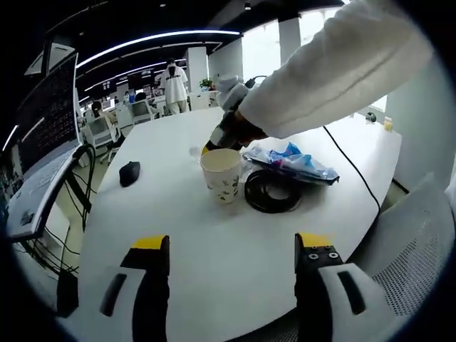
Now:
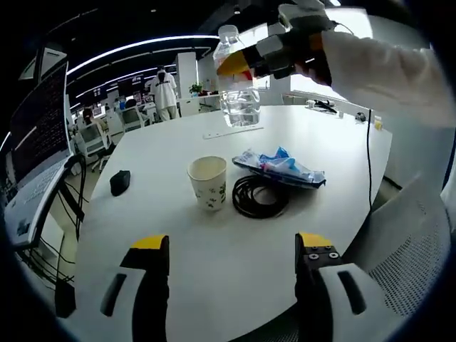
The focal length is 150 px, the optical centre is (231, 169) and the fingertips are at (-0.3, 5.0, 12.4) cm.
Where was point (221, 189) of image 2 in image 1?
[235, 182]
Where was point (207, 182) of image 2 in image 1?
[220, 173]
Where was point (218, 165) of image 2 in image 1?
[232, 158]
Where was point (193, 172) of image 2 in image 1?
[205, 163]
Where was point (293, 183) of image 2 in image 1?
[307, 179]
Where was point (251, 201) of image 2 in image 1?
[263, 196]
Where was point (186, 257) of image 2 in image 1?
[194, 251]
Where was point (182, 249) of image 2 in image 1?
[188, 243]
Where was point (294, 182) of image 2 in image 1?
[308, 179]
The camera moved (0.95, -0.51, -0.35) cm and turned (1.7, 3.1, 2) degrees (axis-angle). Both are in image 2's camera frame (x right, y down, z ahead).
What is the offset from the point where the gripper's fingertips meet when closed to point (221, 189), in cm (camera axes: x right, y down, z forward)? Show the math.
Match in image 1: (235, 182)
Lens distortion: small
Corrected for the turn = (235, 182) rotated by (-1.7, -3.1, -2) degrees = (227, 186)
Shift in x = 227 - 221 = 6 px, too small to triangulate
Estimated depth: about 24.9 cm
Right of the camera = (x - centre x) * depth / focal length = (221 - 231) * 24.9 / 150 = -1.7 cm
Down from the camera = (y - centre y) * depth / focal length = (189 - 169) * 24.9 / 150 = 3.3 cm
Offset = (right, down, depth) - fingertips = (-1.7, 3.3, 24.9) - (-0.3, 5.0, 12.4) = (-1.4, -1.7, 12.5) cm
Between the fingers? no
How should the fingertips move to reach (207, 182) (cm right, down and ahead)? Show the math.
Match in image 1: (220, 173)
Lens distortion: small
Corrected for the turn = (220, 173) rotated by (-1.7, -3.1, -2) degrees = (212, 178)
Shift in x = 212 - 207 = 5 px, too small to triangulate
Estimated depth: about 22.1 cm
Right of the camera = (x - centre x) * depth / focal length = (207 - 231) * 22.1 / 150 = -3.5 cm
Down from the camera = (y - centre y) * depth / focal length = (182 - 169) * 22.1 / 150 = 1.9 cm
Offset = (right, down, depth) - fingertips = (-3.5, 1.9, 22.1) - (-0.3, 5.0, 12.4) = (-3.2, -3.1, 9.7) cm
Between the fingers? no
